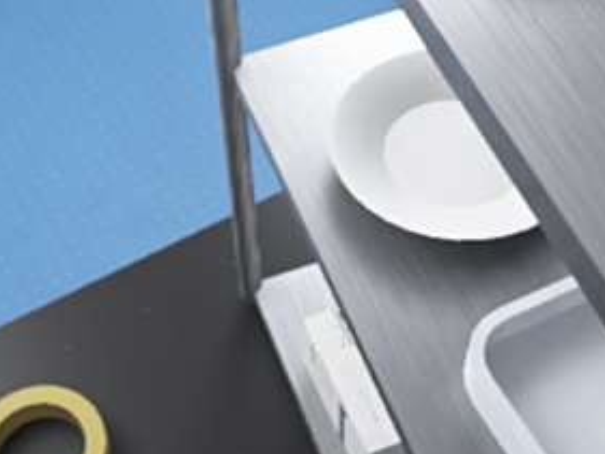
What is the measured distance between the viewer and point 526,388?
54.9 centimetres

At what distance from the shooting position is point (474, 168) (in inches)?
24.86

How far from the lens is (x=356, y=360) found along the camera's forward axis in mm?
786

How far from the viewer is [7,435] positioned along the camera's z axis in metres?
0.840

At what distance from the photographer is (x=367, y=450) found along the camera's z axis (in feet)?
2.445
